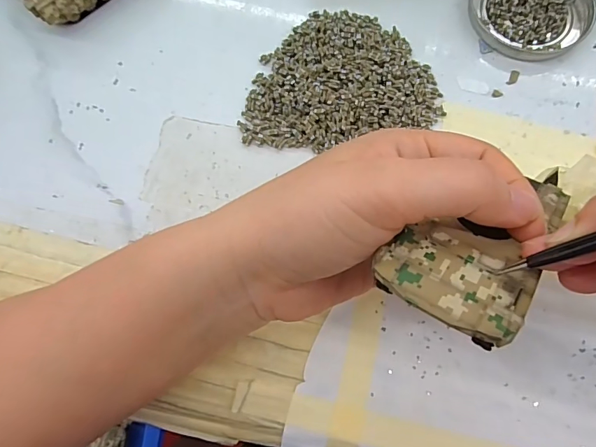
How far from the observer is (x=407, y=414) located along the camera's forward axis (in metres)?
0.21

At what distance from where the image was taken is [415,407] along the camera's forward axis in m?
0.21

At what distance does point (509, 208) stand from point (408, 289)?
4.4 centimetres

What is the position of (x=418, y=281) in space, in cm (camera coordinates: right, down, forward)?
(3.9, 1.8, 13.2)

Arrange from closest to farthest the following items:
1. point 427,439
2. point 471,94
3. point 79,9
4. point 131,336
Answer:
point 131,336 < point 427,439 < point 471,94 < point 79,9

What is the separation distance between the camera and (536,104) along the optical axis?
0.24 m

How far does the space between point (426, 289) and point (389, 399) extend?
10.3 centimetres

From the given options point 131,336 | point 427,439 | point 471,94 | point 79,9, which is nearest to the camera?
point 131,336

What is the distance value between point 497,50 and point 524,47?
1.8cm

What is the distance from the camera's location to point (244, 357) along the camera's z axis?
8.50 inches

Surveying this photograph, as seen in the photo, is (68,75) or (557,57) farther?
(68,75)

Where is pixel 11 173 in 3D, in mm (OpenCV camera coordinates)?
(-161, -29, 263)

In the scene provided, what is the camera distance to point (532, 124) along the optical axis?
24.1 centimetres

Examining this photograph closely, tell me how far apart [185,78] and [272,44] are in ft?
0.19

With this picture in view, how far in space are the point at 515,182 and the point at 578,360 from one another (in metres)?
0.12

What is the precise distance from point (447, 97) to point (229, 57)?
0.14 meters

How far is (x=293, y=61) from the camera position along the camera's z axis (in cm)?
25.7

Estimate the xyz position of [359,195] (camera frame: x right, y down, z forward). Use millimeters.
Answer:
(20, -9, 129)

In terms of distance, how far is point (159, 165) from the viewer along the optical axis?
257 mm

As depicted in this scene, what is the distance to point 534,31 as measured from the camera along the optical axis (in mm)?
255

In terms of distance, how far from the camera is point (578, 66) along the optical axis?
249 millimetres

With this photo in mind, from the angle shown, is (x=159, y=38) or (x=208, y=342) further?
(x=159, y=38)

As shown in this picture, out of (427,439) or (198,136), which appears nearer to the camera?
(427,439)
